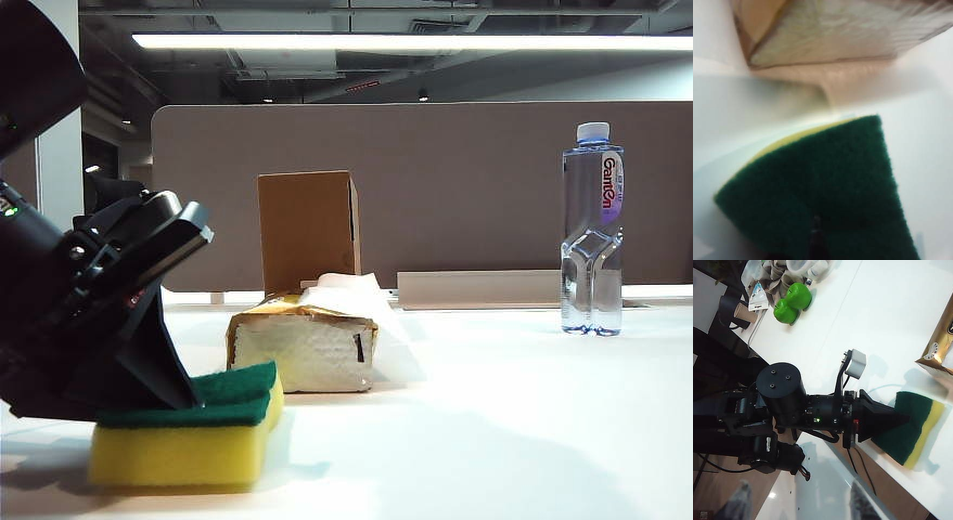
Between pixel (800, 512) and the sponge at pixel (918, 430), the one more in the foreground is the sponge at pixel (918, 430).
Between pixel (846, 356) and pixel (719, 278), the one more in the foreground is pixel (846, 356).
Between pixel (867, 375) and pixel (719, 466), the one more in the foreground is pixel (867, 375).
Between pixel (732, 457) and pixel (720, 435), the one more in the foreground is pixel (720, 435).
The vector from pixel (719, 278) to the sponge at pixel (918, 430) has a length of 169.7 centimeters.
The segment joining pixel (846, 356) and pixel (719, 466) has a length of 370.6 centimeters.
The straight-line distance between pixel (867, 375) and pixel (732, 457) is 319.7 centimeters.
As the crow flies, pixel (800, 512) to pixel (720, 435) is 23.3 centimeters.
